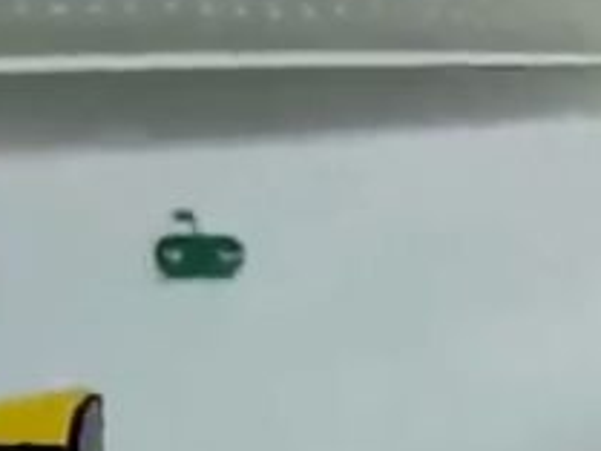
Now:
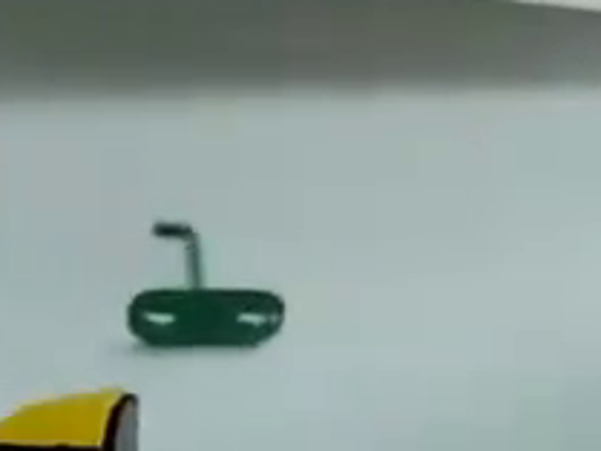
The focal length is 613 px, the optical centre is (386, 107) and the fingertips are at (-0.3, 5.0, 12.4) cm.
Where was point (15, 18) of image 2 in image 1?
[82, 100]
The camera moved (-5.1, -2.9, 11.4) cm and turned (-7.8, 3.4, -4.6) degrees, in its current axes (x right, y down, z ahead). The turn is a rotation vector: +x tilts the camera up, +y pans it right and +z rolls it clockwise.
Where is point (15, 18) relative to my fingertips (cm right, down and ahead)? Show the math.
Match in image 1: (82, 100)
Lens distortion: too large to triangulate
Depth ≈ 22.3 cm
Right of the camera ≈ -15.7 cm
Down from the camera ≈ -3.8 cm
From the fingertips = (right, down, depth) - fingertips = (-15.7, -3.8, 22.3) - (-0.3, 5.0, 12.4) = (-15.4, -8.8, 9.9) cm
If I closed now, would that point be between the fingertips? no
